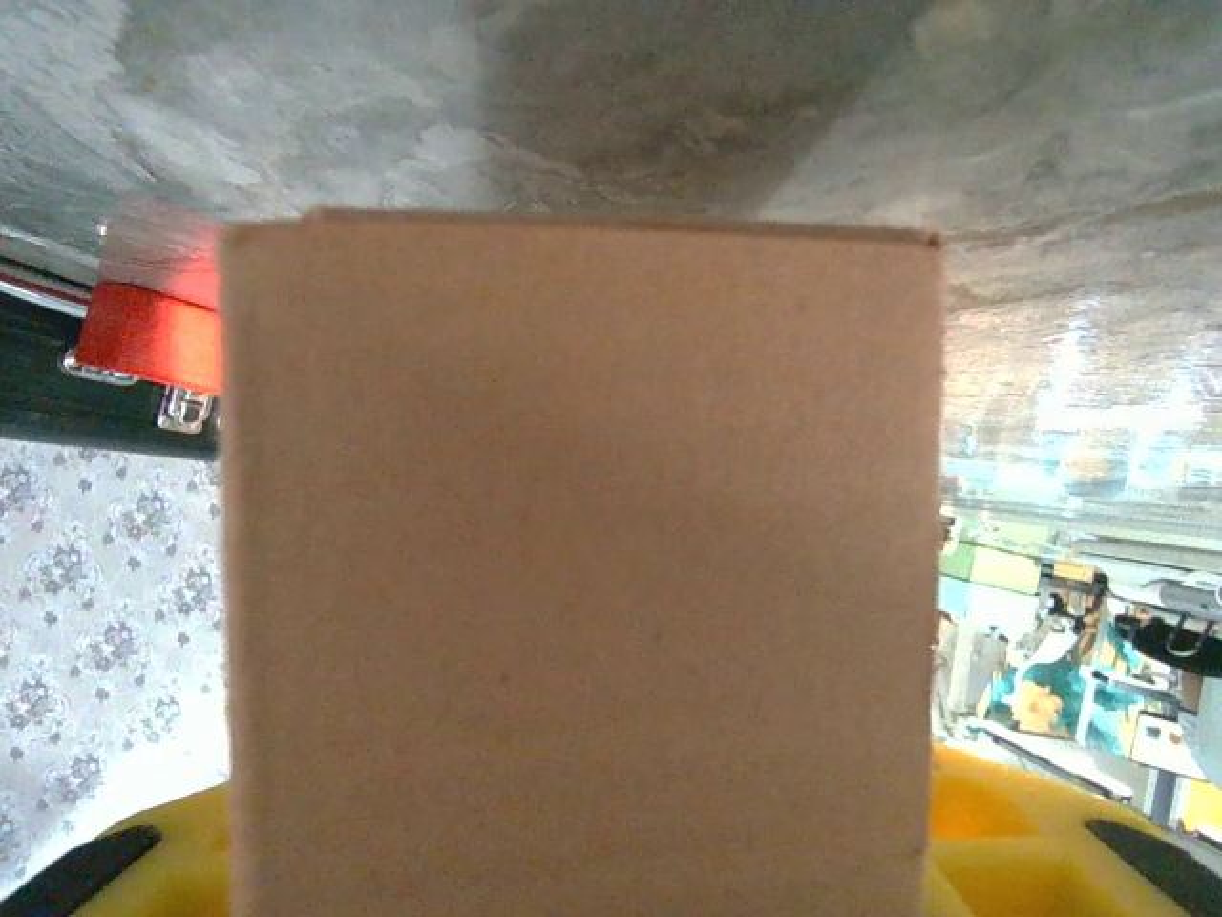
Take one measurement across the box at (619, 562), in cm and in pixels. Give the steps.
Actual span ≈ 4.4 cm
Edges: (229, 564), (935, 562)
Apparent span = √((935 - 229)² + (564 - 562)²) = 706 px
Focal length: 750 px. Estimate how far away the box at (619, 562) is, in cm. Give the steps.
Distance from the camera = focal length × actual span / apparent span = 750 × 4.4 / 706 = 4.7 cm
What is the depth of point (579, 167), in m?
0.076
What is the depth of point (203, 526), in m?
0.733
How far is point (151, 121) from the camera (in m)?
0.090
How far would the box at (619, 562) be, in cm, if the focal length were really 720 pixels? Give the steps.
Distance from the camera = focal length × actual span / apparent span = 720 × 4.4 / 706 = 4.5 cm
